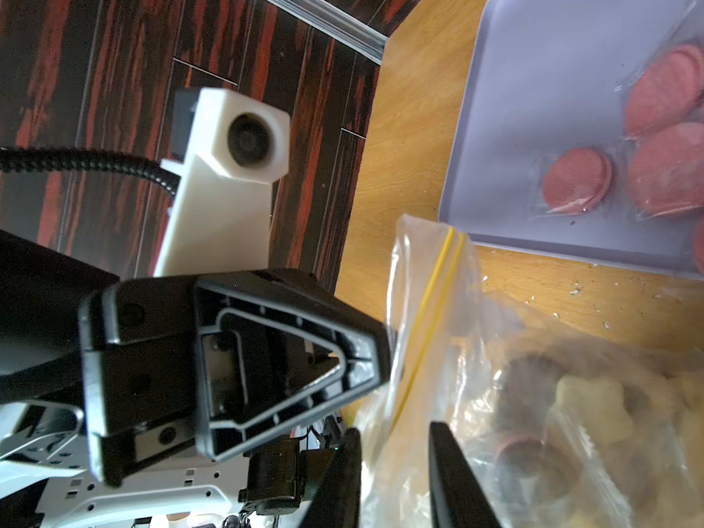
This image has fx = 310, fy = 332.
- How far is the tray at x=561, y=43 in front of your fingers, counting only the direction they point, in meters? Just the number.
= 0.25
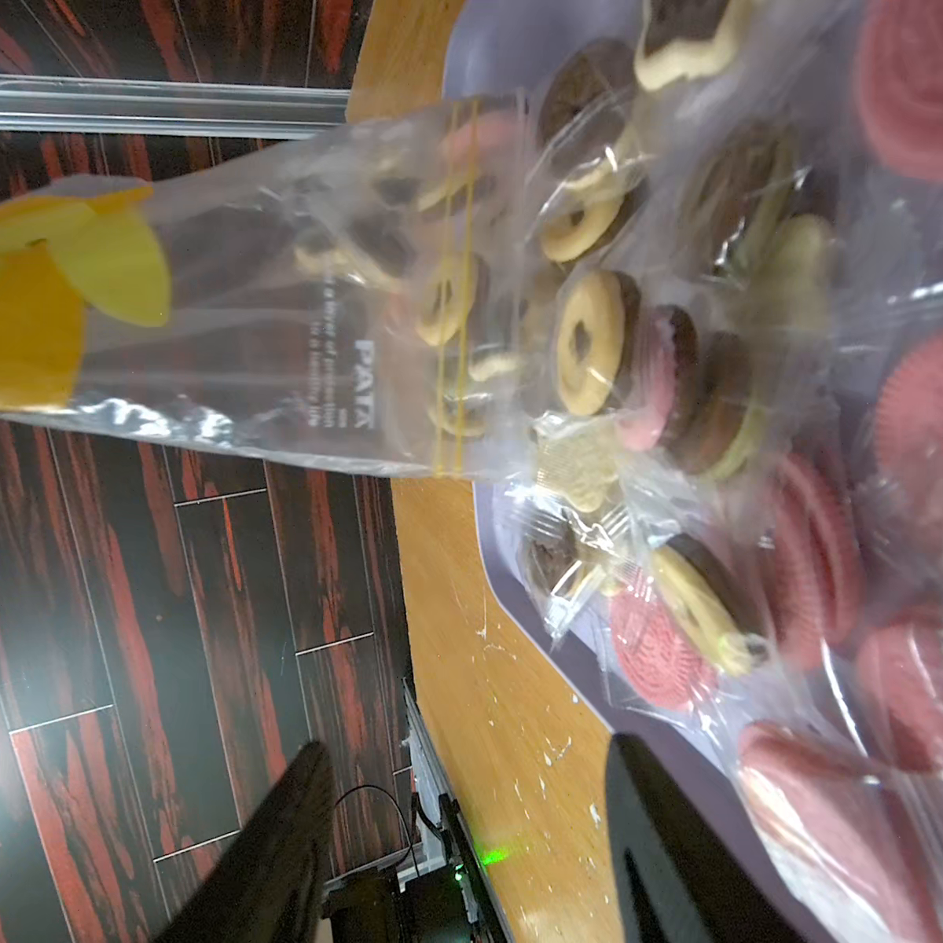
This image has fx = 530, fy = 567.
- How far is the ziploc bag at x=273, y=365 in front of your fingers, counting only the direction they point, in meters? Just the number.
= 0.07
